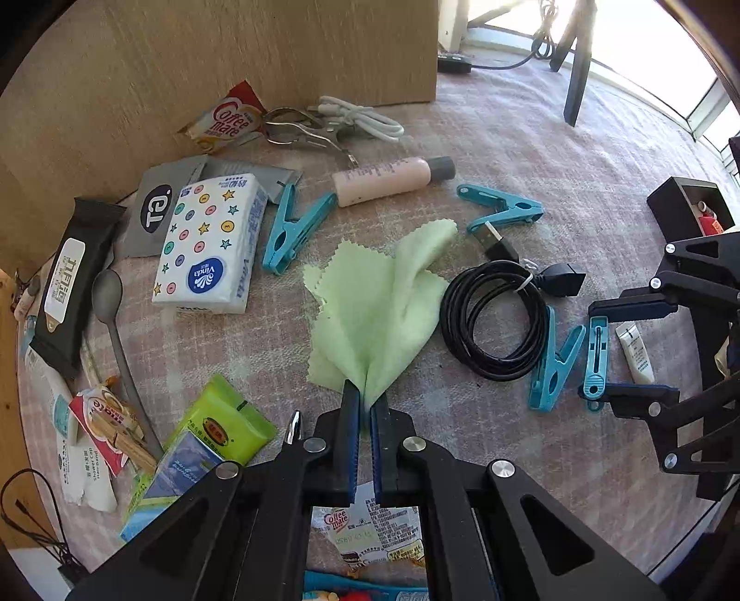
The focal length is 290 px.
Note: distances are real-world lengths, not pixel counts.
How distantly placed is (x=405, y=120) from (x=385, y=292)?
144mm

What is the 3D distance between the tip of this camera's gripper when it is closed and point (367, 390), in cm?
2.5

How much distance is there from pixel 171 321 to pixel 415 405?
0.473 ft

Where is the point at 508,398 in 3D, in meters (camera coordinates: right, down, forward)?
(0.072, 0.043, 0.126)

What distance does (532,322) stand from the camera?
12.9 cm

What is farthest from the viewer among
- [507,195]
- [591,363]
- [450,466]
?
[507,195]

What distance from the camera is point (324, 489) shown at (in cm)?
6.6

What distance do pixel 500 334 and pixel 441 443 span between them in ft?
0.203

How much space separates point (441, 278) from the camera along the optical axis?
0.131 m

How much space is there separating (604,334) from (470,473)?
119mm

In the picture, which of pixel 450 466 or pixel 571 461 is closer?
pixel 450 466

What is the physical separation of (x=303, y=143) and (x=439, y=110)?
0.108 m

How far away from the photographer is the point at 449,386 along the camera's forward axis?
128mm

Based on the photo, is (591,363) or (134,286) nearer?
(591,363)

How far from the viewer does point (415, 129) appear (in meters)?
0.166

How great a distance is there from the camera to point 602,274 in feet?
0.455

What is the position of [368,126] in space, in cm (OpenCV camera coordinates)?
(0.2, -10.4, 13.4)

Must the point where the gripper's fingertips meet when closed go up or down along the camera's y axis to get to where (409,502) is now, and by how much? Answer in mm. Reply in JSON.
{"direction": "down", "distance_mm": 17}

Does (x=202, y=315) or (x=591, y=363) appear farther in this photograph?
(x=202, y=315)

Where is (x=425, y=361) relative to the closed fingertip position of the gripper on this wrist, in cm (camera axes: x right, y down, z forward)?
(2.9, -1.2, 0.1)

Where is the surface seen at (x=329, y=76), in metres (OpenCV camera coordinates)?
(-0.024, -0.160, 0.141)

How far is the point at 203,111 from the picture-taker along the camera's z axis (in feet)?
0.402

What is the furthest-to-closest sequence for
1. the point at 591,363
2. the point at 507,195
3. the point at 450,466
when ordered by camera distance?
the point at 507,195
the point at 591,363
the point at 450,466

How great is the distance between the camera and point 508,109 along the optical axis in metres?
0.174

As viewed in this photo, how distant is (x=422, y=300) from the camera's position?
0.121 meters

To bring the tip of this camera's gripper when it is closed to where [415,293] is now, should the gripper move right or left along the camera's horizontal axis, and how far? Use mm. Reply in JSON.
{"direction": "right", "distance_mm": 21}
